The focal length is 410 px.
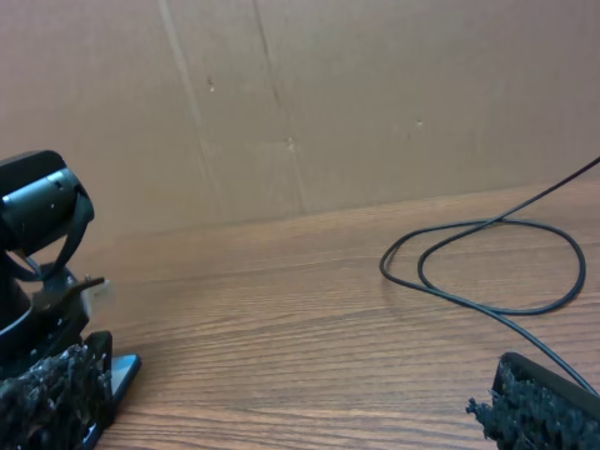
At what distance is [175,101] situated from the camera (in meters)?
0.629

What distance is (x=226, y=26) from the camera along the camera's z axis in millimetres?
566

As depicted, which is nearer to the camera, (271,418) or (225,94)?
(271,418)

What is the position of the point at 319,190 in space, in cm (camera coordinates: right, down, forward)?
(3.0, -5.3, 63.3)

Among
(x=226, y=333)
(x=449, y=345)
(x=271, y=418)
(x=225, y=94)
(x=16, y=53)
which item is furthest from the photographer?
(x=16, y=53)

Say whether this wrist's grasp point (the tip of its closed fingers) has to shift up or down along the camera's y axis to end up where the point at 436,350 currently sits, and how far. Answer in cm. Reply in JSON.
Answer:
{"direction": "down", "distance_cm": 6.9}

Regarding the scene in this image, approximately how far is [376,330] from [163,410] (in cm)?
20.0

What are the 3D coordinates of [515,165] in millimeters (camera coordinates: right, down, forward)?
(295, -81, 552)

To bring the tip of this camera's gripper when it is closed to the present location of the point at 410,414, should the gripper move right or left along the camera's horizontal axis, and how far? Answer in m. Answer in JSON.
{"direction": "right", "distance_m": 0.079}

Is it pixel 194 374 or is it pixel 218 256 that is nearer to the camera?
pixel 194 374

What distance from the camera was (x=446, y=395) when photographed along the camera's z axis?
0.962 ft

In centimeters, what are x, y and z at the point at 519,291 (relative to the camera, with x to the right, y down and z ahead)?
(20.1, 6.1, 37.0)

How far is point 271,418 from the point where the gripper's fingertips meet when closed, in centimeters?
24.7

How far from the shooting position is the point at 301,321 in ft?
1.340

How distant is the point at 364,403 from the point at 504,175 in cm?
40.2

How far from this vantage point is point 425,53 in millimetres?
522

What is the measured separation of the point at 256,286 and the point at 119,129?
0.386 metres

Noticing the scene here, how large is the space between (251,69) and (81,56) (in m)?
0.283

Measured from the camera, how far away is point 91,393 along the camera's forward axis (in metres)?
0.092

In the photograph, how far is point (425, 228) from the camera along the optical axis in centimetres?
51.6

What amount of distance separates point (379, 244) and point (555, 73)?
0.304 meters

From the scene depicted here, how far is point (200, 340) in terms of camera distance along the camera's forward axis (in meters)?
0.422

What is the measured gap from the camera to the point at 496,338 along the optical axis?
329 mm

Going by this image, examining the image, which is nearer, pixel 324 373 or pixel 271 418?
pixel 271 418

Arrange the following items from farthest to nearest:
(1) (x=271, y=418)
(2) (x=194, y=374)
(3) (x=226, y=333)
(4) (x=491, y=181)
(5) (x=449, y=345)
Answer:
(4) (x=491, y=181) → (3) (x=226, y=333) → (2) (x=194, y=374) → (5) (x=449, y=345) → (1) (x=271, y=418)

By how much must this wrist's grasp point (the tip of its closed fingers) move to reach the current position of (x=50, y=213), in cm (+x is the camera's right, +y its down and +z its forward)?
(-18.4, -4.3, 20.3)

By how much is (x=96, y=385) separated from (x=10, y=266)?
0.268 m
